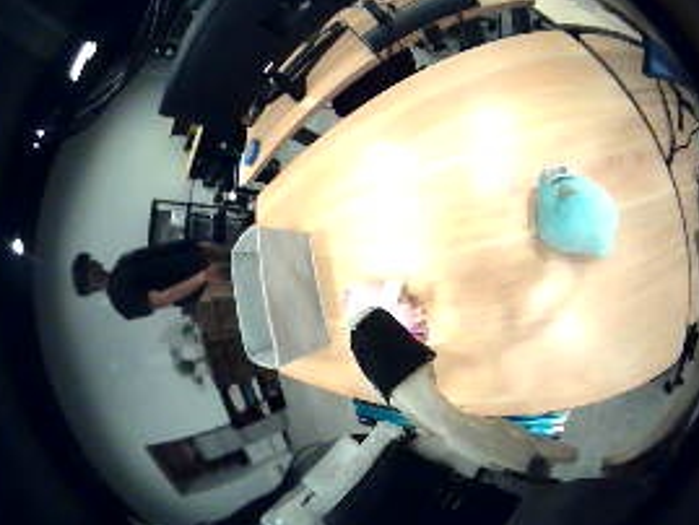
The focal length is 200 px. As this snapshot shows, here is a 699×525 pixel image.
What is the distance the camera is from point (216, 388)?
1.825 m

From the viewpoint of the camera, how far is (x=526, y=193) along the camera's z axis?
0.717 feet

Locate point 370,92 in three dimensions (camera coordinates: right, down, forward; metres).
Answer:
(0.074, -0.788, 0.713)

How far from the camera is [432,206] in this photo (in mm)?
327

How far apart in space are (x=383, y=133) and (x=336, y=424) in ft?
7.643

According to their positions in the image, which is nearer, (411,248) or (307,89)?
(411,248)

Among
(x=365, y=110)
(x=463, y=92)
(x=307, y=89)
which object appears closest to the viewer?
(x=463, y=92)

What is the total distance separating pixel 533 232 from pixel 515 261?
2.12 inches

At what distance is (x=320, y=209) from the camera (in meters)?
0.532

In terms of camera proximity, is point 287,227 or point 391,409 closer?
point 391,409

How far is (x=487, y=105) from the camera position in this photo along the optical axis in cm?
23.7

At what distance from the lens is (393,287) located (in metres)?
0.306

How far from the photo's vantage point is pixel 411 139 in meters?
0.347

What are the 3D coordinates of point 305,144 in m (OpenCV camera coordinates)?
(-0.276, -0.692, 1.037)

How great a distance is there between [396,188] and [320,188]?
24.3cm

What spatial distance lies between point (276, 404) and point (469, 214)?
3089 millimetres

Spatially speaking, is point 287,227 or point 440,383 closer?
point 440,383

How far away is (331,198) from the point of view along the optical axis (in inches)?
19.83

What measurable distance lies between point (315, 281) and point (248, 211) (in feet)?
8.530

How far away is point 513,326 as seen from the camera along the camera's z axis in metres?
0.238

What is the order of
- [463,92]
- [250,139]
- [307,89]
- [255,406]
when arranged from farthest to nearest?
[255,406], [250,139], [307,89], [463,92]

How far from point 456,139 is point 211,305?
2529 mm

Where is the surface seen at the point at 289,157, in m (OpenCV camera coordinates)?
(-0.770, -1.294, 2.215)
